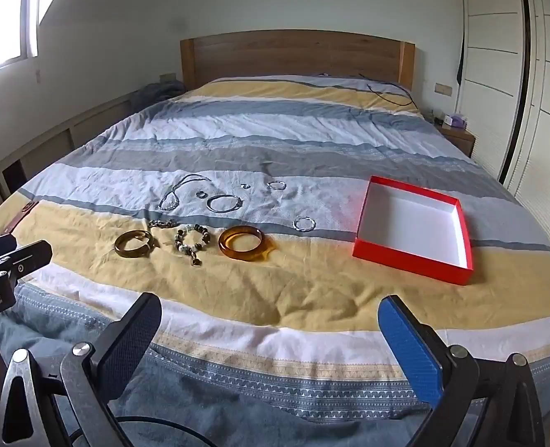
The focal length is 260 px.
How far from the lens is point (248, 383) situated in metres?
0.232

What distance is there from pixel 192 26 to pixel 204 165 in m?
1.787

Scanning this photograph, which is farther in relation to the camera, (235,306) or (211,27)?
(211,27)

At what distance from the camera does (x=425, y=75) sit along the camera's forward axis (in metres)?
1.542

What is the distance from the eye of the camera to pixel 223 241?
0.406 metres

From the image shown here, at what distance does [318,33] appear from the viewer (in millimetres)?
1484

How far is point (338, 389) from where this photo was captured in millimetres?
220

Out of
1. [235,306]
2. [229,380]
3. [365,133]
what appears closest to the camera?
[229,380]

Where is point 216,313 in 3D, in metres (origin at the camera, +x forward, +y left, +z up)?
(0.305, 0.074, -0.115)

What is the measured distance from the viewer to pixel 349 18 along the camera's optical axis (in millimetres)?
1390

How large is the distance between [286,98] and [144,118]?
2.666 ft

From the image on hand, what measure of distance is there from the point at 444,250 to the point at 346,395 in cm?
31.1

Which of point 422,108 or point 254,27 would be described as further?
point 422,108

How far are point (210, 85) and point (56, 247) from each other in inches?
59.10

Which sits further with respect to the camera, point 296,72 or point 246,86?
point 296,72

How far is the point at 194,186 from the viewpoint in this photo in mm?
554

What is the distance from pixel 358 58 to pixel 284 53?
0.559m

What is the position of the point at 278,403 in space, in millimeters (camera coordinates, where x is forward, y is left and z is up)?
(216, -5, -186)

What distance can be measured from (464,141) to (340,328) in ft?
6.271

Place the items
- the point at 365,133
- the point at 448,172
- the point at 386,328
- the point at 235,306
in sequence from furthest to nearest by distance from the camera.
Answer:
the point at 365,133 > the point at 448,172 > the point at 235,306 > the point at 386,328

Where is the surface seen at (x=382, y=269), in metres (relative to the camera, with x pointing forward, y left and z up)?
(0.359, -0.163, -0.069)

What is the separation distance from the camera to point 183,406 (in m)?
0.198

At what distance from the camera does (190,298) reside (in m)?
0.321
